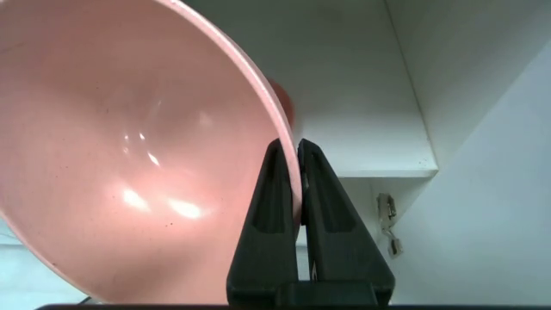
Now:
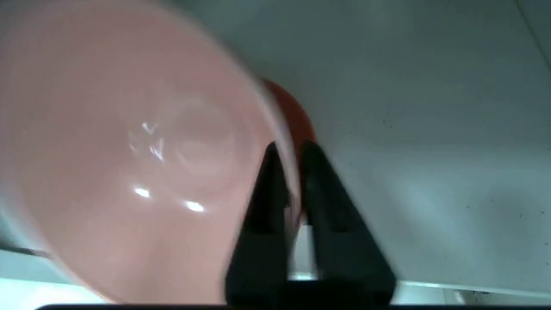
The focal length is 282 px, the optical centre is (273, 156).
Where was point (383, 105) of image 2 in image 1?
[328, 94]
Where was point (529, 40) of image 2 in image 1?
[400, 65]
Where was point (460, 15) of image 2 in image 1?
[369, 51]
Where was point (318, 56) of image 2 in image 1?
[293, 68]
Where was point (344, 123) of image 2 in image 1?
[308, 102]
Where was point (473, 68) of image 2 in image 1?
[373, 77]
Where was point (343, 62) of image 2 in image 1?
[308, 72]
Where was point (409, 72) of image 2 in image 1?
[342, 78]
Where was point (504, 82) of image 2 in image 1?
[387, 84]
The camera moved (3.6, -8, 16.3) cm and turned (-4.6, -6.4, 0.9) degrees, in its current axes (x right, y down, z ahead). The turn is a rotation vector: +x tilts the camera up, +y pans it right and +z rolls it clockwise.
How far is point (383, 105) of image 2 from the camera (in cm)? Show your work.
Match in image 1: (328, 94)
Lens distortion: small
Corrected for the turn = (328, 94) rotated by (4.6, 6.4, -0.9) degrees = (362, 66)
Disparity in y = 66 − 105 = -39 px
Pixels from centre = 66 − 156 = -90 px
Depth = (focal length × move down − pixels from centre × move ahead) / disparity = (282 × (-8) − (-90) × 16.3) / (-39) = (-2256 − (-1467)) / (-39) = -789 / (-39) = 20.2 cm
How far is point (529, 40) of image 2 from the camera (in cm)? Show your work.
Match in image 1: (400, 65)
Lens distortion: small
Corrected for the turn = (400, 65) rotated by (4.6, 6.4, -0.9) degrees = (443, 30)
Disparity in x = 443 − 529 = -86 px
Pixels from centre = 443 − 273 = 170 px
Depth = (focal length × move right − pixels from centre × move ahead) / disparity = (282 × 3.6 − 170 × 16.3) / (-86) = (1015.2 − 2771) / (-86) = -1755.8 / (-86) = 20.4 cm
